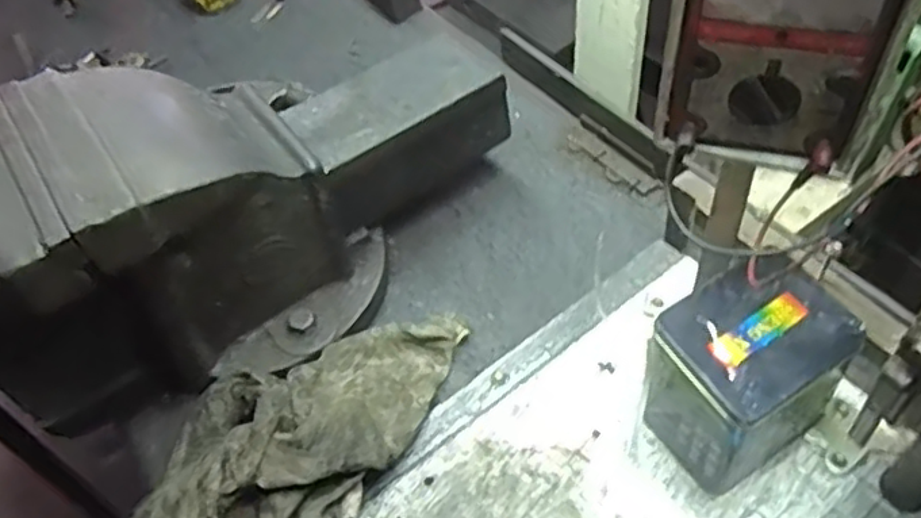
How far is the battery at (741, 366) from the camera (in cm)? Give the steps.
Opposite edges: (657, 439), (825, 290)
Actual span: about 16.9 cm
Span in pixels = sqrt((825 - 657)^2 + (439 - 290)^2) = 225 px
Focal length: about 770 px
Depth = focal length * actual span / span in pixels = 770 * 16.9 / 225 = 57.8 cm
